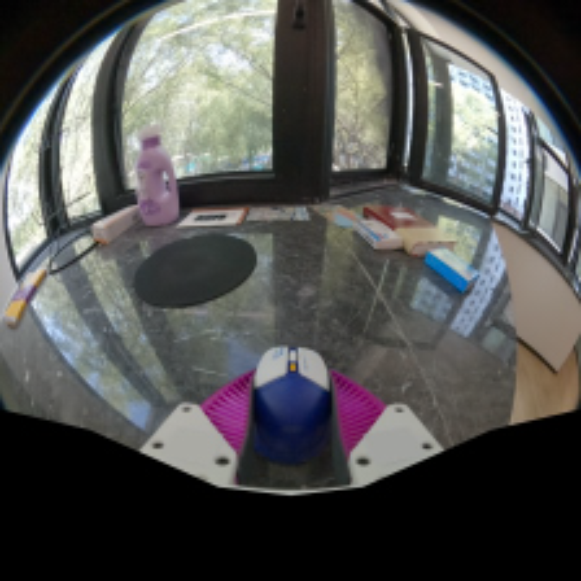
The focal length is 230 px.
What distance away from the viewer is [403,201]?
0.753 m

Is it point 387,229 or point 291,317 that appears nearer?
point 291,317

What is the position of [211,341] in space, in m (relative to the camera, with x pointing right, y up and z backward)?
(-0.087, -0.056, -0.234)

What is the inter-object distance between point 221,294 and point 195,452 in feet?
0.810

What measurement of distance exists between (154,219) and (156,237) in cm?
8.3

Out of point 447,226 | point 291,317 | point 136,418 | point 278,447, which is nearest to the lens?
point 278,447

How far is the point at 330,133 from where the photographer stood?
0.492 metres

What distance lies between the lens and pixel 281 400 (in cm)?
11.3

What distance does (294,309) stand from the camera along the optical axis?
27.8 cm

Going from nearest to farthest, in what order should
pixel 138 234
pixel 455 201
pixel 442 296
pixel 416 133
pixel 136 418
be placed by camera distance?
1. pixel 136 418
2. pixel 442 296
3. pixel 138 234
4. pixel 416 133
5. pixel 455 201

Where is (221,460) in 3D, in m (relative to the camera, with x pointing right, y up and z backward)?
(-0.025, -0.063, -0.062)

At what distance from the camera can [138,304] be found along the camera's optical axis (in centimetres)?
27.3

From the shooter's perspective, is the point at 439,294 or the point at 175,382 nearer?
the point at 175,382

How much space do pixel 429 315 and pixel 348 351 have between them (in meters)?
0.140

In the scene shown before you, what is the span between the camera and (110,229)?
438 millimetres

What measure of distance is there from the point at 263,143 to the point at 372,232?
1.260 ft

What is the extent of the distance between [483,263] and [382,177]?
2.322 ft

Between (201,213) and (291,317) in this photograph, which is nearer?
(291,317)

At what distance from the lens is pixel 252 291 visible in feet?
0.991

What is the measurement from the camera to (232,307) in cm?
27.8

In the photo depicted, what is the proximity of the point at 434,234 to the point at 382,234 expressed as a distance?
137mm

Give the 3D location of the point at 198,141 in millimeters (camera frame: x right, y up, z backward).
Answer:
(-265, 425, -505)

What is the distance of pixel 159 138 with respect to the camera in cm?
38.7
